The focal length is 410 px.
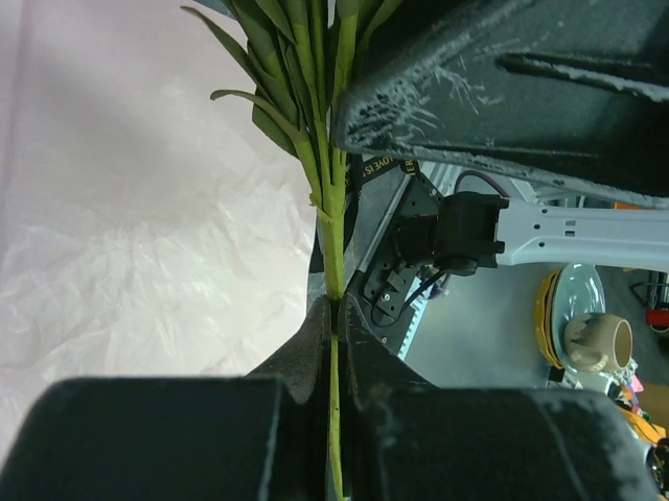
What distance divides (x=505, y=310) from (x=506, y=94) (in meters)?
0.668

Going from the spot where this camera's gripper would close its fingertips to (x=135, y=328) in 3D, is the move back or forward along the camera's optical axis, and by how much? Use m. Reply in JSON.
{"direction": "forward", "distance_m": 0.199}

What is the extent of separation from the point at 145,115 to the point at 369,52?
30.4 cm

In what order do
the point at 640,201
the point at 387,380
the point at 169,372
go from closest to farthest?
1. the point at 387,380
2. the point at 640,201
3. the point at 169,372

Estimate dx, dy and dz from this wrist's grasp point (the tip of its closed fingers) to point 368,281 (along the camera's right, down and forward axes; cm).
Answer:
(3.6, 1.7, 35.4)

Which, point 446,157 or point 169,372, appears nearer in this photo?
point 446,157

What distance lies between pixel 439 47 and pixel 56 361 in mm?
357

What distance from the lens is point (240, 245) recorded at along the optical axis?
402 mm

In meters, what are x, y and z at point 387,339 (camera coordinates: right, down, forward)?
(0.060, 0.112, 0.524)

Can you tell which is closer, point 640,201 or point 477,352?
point 640,201

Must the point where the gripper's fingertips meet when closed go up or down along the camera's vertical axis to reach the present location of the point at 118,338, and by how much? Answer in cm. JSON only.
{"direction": "down", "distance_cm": 5.4}

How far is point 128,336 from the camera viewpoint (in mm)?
345

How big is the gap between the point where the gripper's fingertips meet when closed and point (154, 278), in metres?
0.264

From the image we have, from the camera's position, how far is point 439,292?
592mm

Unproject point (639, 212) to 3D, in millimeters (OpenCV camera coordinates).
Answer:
(279, -37, 378)

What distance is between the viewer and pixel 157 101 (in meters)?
0.355

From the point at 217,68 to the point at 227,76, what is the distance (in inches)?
0.43

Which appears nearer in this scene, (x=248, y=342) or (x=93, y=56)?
(x=93, y=56)

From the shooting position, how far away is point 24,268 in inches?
11.92

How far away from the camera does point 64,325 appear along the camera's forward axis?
1.040 ft

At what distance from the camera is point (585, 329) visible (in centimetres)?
70.5

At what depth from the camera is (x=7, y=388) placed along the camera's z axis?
0.295 meters

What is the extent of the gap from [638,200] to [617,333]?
2.412 ft

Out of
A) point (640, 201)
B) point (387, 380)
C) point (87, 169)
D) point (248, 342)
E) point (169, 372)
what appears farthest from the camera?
point (248, 342)

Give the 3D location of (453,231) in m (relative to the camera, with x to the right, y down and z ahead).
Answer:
(0.120, -0.023, 0.438)

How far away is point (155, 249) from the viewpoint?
1.171ft

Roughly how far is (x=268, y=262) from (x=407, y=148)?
342mm
